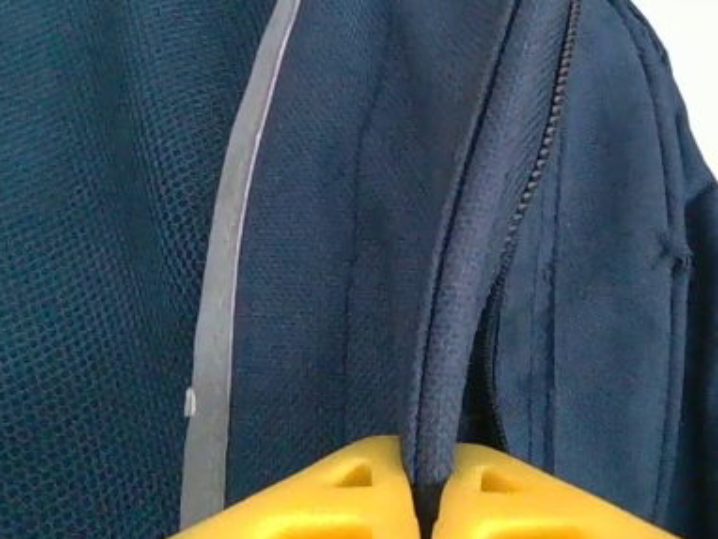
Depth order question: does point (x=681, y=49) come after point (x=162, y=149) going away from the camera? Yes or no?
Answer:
yes
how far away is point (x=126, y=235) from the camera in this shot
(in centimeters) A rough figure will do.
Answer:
16 centimetres
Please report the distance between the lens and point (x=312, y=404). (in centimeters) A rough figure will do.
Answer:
13 centimetres
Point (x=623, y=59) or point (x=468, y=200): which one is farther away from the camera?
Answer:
point (x=623, y=59)
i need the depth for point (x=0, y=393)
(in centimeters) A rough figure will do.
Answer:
15 centimetres
